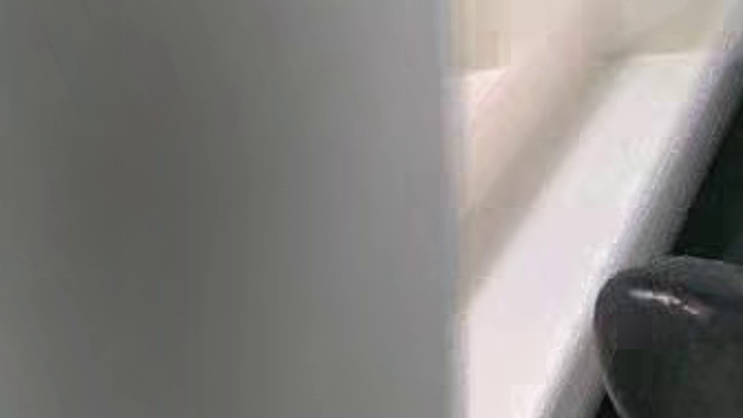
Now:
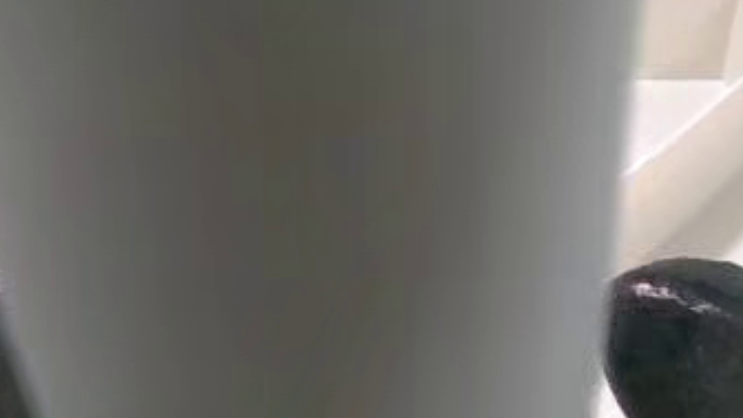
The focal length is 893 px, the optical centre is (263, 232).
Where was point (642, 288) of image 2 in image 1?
on the gripper
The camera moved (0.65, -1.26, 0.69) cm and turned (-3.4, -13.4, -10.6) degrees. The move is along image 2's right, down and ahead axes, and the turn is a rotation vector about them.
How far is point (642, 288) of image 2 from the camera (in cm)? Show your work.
Match in image 1: it moves with the camera, so can't triangulate
Estimated depth: about 8.7 cm
